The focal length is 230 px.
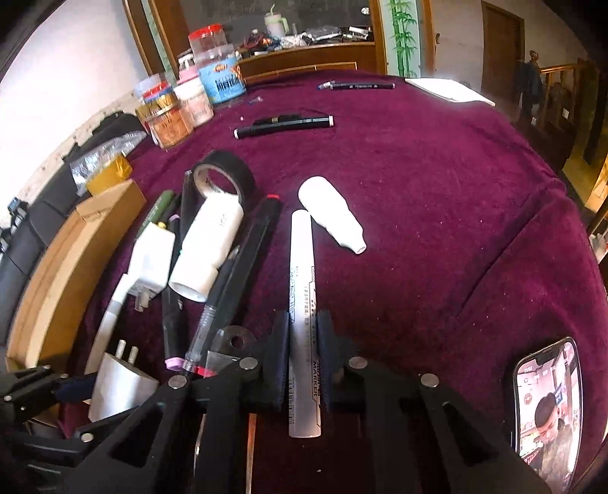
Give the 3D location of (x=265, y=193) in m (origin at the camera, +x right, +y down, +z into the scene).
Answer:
(-0.035, -0.058, 0.212)

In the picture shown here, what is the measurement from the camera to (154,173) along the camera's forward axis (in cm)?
31.6

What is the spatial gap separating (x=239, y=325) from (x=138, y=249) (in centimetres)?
10.6

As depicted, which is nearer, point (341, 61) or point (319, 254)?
point (319, 254)

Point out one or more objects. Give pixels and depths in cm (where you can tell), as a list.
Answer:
- white marker (302, 266): 14.0 cm
- charger block (118, 384)
- phone (547, 410)

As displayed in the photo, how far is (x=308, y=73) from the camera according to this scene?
0.496 meters

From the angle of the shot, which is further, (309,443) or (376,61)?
(376,61)

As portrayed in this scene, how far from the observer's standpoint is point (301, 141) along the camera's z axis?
268mm

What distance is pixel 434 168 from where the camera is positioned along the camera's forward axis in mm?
197

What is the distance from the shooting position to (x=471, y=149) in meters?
0.212

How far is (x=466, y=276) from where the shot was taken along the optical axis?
0.126 m

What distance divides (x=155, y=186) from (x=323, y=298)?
0.300m

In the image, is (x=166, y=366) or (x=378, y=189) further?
(x=378, y=189)

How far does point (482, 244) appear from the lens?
0.448 ft

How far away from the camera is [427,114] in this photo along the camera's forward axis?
0.284 meters

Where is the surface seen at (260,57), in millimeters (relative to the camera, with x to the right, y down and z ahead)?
(-221, -1025, 871)

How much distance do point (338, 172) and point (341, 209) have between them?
76mm

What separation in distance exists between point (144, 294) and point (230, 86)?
505mm
